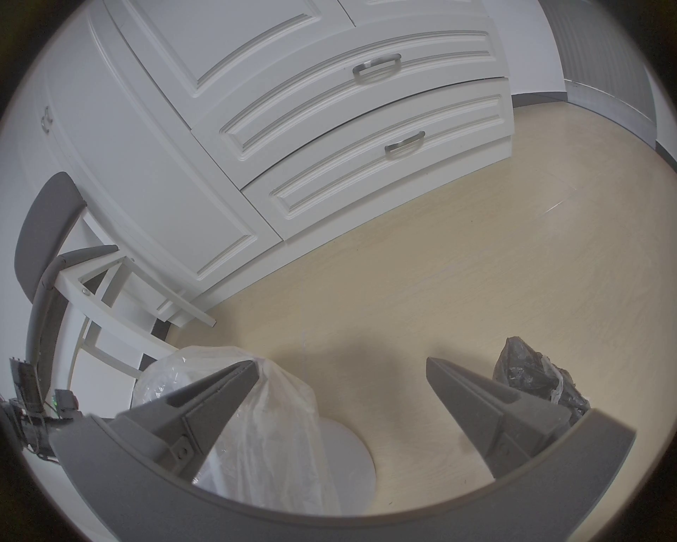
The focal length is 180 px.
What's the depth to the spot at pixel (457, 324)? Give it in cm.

24.9 centimeters

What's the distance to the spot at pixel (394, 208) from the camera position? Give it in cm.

50.0 centimeters

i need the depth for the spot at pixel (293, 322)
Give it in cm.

41.6 centimeters

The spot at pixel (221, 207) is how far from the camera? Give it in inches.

15.8 inches

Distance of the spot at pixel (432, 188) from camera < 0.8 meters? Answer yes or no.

Yes

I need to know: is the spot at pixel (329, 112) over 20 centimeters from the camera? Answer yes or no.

Yes

